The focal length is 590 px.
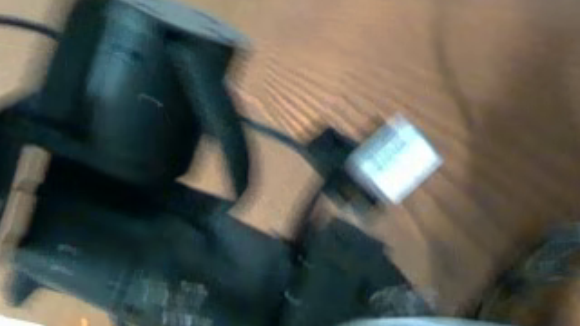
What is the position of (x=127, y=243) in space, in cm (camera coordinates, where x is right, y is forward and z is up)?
(-6.0, 21.9, -3.0)

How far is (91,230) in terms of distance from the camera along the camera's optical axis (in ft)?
0.713

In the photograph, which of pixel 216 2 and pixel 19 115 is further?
pixel 216 2

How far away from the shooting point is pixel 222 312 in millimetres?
218

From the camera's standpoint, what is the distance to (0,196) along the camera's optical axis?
0.665 ft

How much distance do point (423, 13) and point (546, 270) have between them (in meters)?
0.221

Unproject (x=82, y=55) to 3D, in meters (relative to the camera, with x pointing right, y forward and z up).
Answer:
(-0.072, 0.201, 0.038)

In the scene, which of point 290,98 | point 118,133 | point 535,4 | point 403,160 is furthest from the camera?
point 290,98

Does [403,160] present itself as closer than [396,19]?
Yes

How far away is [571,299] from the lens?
242 mm

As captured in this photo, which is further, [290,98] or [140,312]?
[290,98]

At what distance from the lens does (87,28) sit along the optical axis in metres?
0.201

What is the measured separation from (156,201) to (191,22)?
0.068 m

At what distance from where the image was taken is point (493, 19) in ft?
1.128

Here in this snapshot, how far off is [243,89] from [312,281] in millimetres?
572

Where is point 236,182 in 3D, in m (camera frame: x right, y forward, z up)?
(-0.020, 0.222, -0.007)

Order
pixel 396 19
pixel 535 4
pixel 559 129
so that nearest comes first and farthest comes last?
pixel 559 129
pixel 535 4
pixel 396 19

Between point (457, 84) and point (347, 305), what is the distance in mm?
190

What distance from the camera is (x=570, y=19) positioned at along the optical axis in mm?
290

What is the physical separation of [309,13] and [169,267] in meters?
0.464

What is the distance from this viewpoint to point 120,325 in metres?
0.220

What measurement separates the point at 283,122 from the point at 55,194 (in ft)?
1.272

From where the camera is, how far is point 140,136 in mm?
202
